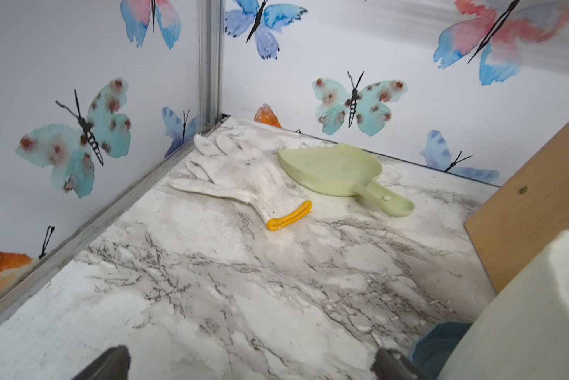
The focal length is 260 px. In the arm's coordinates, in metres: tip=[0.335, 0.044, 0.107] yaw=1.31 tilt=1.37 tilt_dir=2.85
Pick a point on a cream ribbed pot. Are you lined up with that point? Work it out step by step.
Cream ribbed pot: pixel (521, 338)
Where the gripper would land if lowered straight down: below the picture
Offset right in the picture ≈ 0.116 m
Offset up in the picture ≈ 0.013 m
Picture right, in the arm's axes = (cos(yaw), sin(yaw)) = (cos(1.31), sin(1.31)) = (0.258, 0.966)
Picture up, in the arm's axes = (-sin(yaw), cos(yaw)) = (-0.966, 0.258)
Move = offset right × picture right + offset up × picture up = 0.116 × (0.258, 0.966) + 0.013 × (-0.966, 0.258) = (0.017, 0.115) m
New position = tip + move = (0.335, 0.044) + (0.017, 0.115) = (0.352, 0.159) m
Distance to move = √(0.017² + 0.115²) = 0.116 m
Lined up (within 0.02 m)? 0.116 ≥ 0.02, so no
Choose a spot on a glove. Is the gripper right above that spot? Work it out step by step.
Glove: pixel (237, 176)
Where the gripper would land if lowered straight down: below the picture
Offset right in the picture ≈ -0.007 m
Offset up in the picture ≈ 0.241 m
Picture right, in the arm's axes = (cos(yaw), sin(yaw)) = (cos(1.31), sin(1.31)) = (0.258, 0.966)
Picture up, in the arm's axes = (-sin(yaw), cos(yaw)) = (-0.966, 0.258)
Move = offset right × picture right + offset up × picture up = -0.007 × (0.258, 0.966) + 0.241 × (-0.966, 0.258) = (-0.235, 0.055) m
New position = tip + move = (0.335, 0.044) + (-0.235, 0.055) = (0.100, 0.099) m
Distance to move = √((-0.235)² + 0.055²) = 0.241 m
Lined up (within 0.02 m)? 0.241 ≥ 0.02, so no
